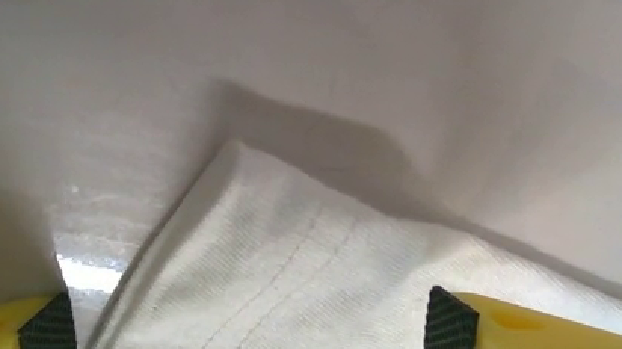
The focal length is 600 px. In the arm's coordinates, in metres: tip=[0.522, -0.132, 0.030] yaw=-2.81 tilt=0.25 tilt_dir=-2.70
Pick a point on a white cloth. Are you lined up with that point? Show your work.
White cloth: at (260, 339)
Where the gripper would land: (236, 294)
Error right in the picture ≈ 0.004 m
Error up in the picture ≈ -0.012 m
Picture right, in the arm's axes = (cos(yaw), sin(yaw)) = (cos(-2.81), sin(-2.81)) = (-0.946, -0.326)
Picture up, in the arm's axes = (-sin(yaw), cos(yaw)) = (0.326, -0.946)
Move = error right × picture right + error up × picture up = 0.004 × (-0.946, -0.326) + (-0.012) × (0.326, -0.946) = (-0.008, 0.010) m
Target = tip + move = (0.522, -0.132) + (-0.008, 0.010) = (0.514, -0.122) m
Length of the move = √((-0.008)² + 0.010²) = 0.013 m
Lined up (within 0.02 m)? 0.013 < 0.02, so yes
